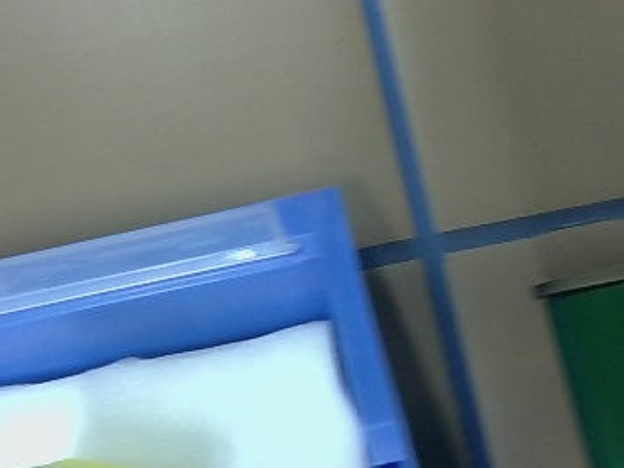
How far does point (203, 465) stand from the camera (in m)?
0.336

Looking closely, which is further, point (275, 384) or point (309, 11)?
point (309, 11)

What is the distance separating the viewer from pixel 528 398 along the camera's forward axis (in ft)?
1.182

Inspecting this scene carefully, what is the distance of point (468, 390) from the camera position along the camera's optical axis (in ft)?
1.190

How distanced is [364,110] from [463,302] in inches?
3.94

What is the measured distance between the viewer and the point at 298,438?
33.4 centimetres

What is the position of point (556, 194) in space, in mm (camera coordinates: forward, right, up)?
(374, 111, 18)

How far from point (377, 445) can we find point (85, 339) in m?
0.150

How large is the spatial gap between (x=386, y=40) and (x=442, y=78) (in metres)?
0.032

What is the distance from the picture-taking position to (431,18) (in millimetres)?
394

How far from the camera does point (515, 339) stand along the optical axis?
36.5cm

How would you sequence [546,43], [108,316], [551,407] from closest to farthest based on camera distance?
[108,316] < [551,407] < [546,43]

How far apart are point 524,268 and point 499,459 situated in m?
0.084

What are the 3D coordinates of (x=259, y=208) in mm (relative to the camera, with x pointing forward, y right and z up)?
(335, -21, 10)

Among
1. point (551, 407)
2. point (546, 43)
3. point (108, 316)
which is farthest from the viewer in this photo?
point (546, 43)

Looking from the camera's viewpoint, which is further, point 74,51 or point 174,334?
point 74,51

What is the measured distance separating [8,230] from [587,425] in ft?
0.885

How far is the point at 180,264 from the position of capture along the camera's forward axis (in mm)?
315

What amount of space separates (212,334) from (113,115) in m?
0.125

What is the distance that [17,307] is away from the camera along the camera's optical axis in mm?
319

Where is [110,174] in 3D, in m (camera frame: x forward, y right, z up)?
(0.394, -0.095, 0.028)

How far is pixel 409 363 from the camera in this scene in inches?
14.43
